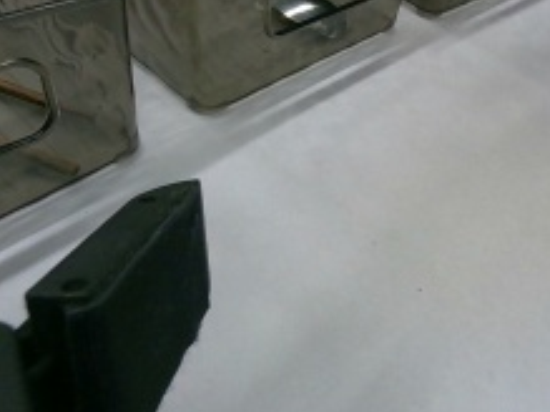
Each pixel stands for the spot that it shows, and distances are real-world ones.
The distance separating the point at column 526, row 162 and the point at column 285, row 280 is roughly 14.2 cm.
In terms of distance to the camera, between the point at column 187, row 234 and the point at column 498, row 114 the larger belongs to the point at column 498, row 114.
Of the point at column 285, row 280 and the point at column 295, row 104, the shallower in depth is the point at column 285, row 280.
Judging by eye, the point at column 526, row 162 is 25.9 cm from the camera.
